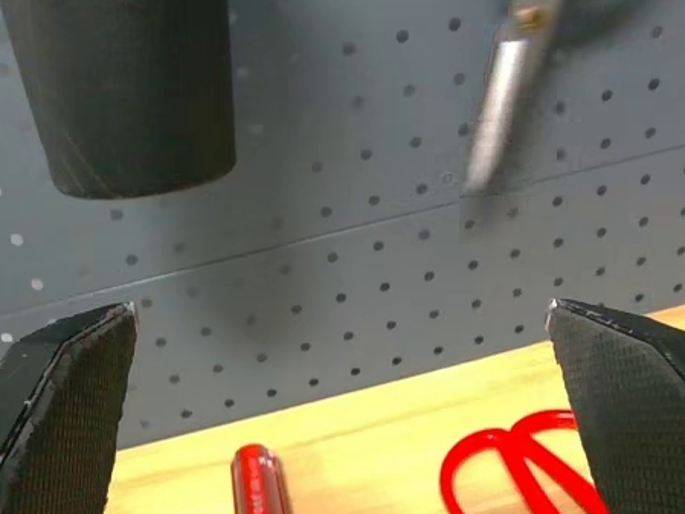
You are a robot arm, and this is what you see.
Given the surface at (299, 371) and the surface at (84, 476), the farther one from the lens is the surface at (299, 371).
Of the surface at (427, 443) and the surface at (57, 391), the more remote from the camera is the surface at (427, 443).
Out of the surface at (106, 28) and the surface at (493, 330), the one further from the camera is the surface at (493, 330).
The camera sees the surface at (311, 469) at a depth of 313mm.
